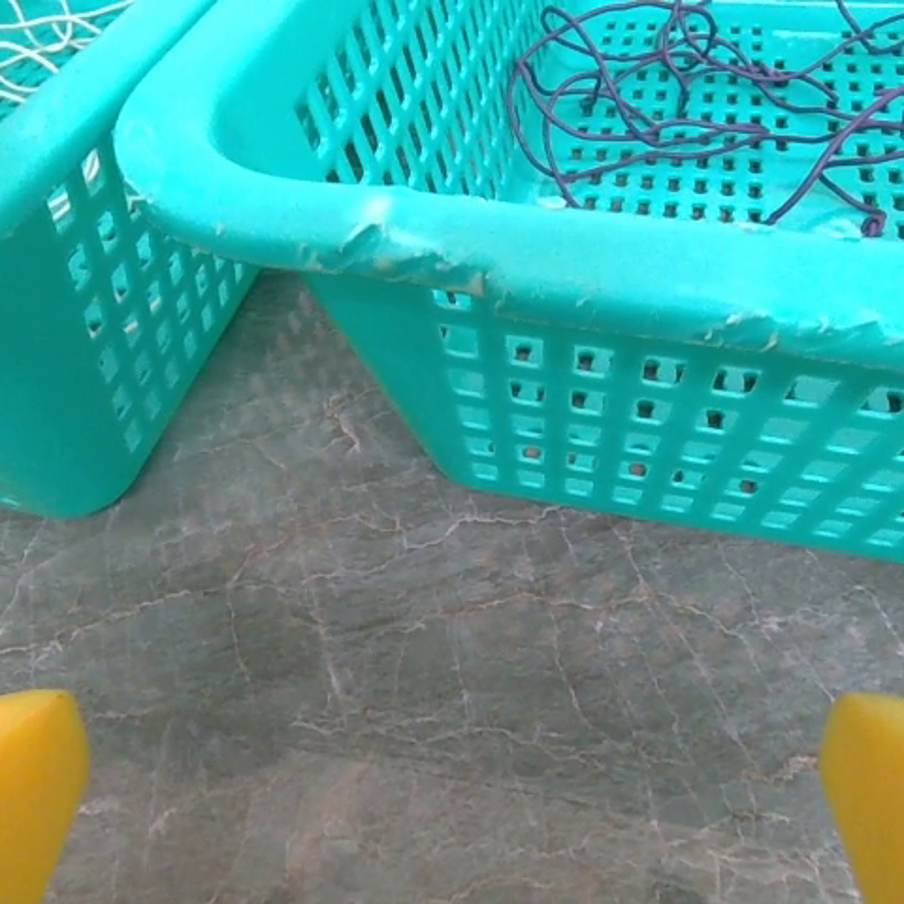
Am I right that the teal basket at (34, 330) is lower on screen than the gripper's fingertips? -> No.
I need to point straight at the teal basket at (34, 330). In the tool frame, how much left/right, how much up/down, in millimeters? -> Shift 72 mm to the left and 36 mm up.
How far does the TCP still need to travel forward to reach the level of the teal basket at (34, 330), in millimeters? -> Roughly 53 mm.
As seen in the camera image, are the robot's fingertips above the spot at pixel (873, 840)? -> Yes.
